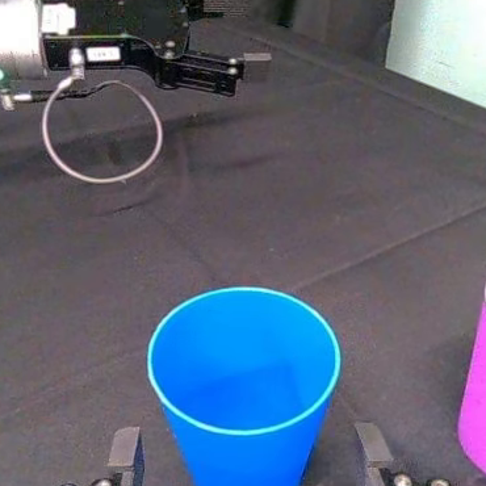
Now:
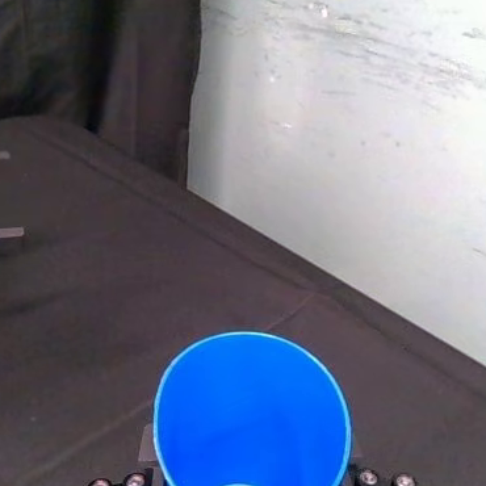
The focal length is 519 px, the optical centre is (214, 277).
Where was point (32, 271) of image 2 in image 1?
[247, 135]
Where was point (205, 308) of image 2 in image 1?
[438, 171]
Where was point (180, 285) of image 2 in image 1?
[407, 151]
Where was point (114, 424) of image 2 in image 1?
[356, 261]
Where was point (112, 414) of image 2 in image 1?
[351, 253]
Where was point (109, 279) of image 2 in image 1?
[328, 143]
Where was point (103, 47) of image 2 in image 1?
out of view
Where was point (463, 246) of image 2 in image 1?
out of view
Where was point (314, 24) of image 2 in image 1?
out of view
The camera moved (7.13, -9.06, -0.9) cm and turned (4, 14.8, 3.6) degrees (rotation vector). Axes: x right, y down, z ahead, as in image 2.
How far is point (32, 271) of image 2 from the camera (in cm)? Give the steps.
Same point in image 1: (247, 135)
Lens distortion: small
With the camera's turn undone = (247, 135) rotated by (-4, -14.8, -3.6) degrees = (104, 174)
Disparity in y = 174 - 271 = -97 px
Pixels from centre = 174 - 277 = -103 px
Depth = (focal length · move down - pixels from centre · move ahead) / disparity = (519 · (-9.06) - (-103) · (-0.9)) / (-97) = (-4702.14 - 92.7) / (-97) = -4794.84 / (-97) = 49.4 cm
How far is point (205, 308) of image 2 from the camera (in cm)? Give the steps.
Same point in image 1: (438, 171)
Lens distortion: small
With the camera's turn undone = (438, 171) rotated by (-4, -14.8, -3.6) degrees = (285, 206)
Disparity in y = 206 - 308 = -102 px
Pixels from centre = 206 - 277 = -71 px
Depth = (focal length · move down - pixels from centre · move ahead) / disparity = (519 · (-9.06) - (-71) · (-0.9)) / (-102) = (-4702.14 - 63.9) / (-102) = -4766.04 / (-102) = 46.7 cm
